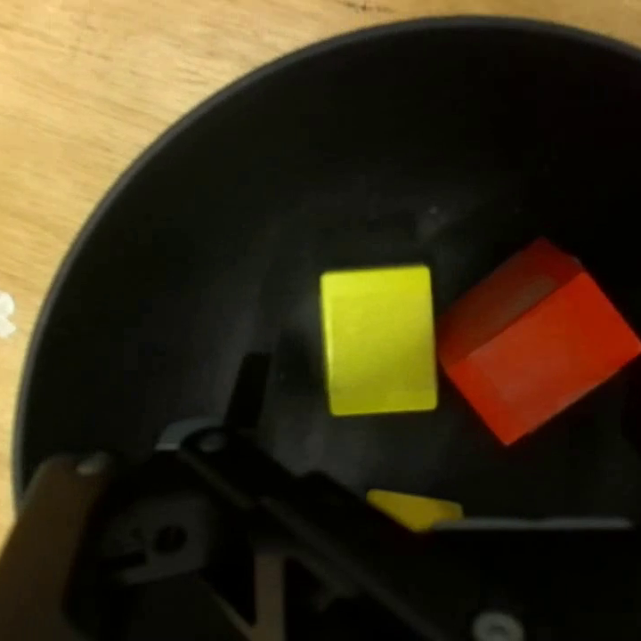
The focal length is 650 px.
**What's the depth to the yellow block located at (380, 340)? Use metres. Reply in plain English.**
Along the camera's viewing axis, the yellow block located at (380, 340) is 0.163 m out.

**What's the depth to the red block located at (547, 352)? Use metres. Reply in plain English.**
Along the camera's viewing axis, the red block located at (547, 352) is 0.151 m out.

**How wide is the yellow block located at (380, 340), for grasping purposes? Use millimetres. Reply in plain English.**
Edge to edge, the yellow block located at (380, 340) spans 28 mm.

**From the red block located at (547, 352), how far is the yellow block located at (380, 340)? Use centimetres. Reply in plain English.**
Taking depth into account, the red block located at (547, 352) and the yellow block located at (380, 340) are 4.0 cm apart.

